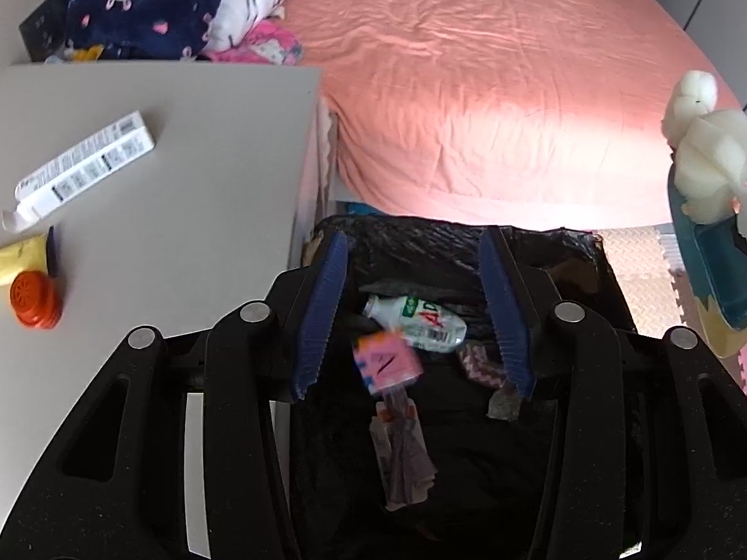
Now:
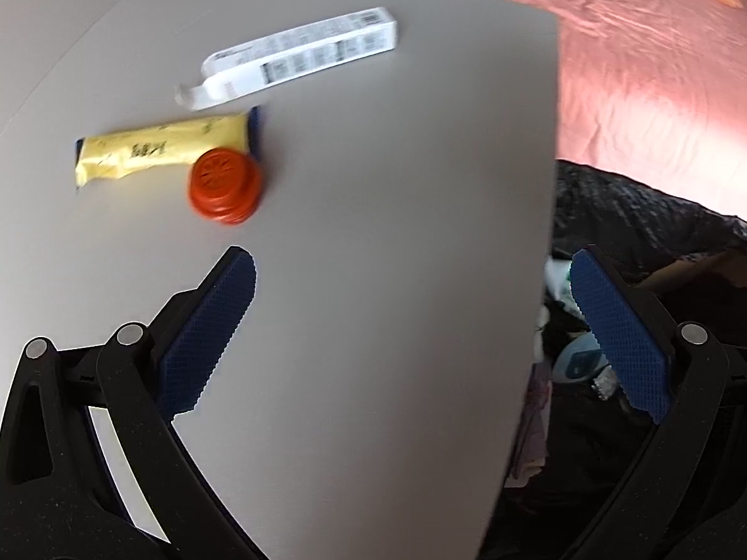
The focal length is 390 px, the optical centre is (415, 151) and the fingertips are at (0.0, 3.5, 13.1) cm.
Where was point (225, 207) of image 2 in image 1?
[36, 317]
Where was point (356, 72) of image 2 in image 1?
[125, 178]
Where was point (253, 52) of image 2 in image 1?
[44, 176]
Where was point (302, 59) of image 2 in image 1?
[79, 176]
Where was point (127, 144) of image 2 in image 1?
out of view
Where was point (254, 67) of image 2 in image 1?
[46, 190]
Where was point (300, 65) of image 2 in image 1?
[80, 181]
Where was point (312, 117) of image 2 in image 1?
[92, 230]
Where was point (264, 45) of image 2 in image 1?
[52, 168]
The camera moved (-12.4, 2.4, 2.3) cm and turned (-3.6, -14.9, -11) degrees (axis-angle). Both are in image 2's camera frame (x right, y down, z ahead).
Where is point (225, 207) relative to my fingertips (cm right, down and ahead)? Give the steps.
In image 1: (36, 317)
Lens distortion: too large to triangulate
Estimated depth ≈ 18.8 cm
Right of the camera ≈ -10.1 cm
Down from the camera ≈ 3.0 cm
Offset = (right, down, depth) - fingertips = (-10.1, 3.0, 18.8) - (0.0, 3.5, 13.1) = (-10.1, -0.5, 5.7) cm
Would the fingertips close on that exact spot? no
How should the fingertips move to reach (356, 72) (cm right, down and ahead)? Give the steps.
In image 1: (125, 178)
Lens distortion: too large to triangulate
Estimated depth ≈ 28.8 cm
Right of the camera = (x - centre x) × depth / focal length = (356 - 415) × 28.8 / 390 = -4.4 cm
Down from the camera = (y - centre y) × depth / focal length = (72 - 151) × 28.8 / 390 = -5.8 cm
Offset = (right, down, depth) - fingertips = (-4.4, -5.8, 28.8) - (0.0, 3.5, 13.1) = (-4.4, -9.3, 15.7) cm
Would the fingertips close on that exact spot? no
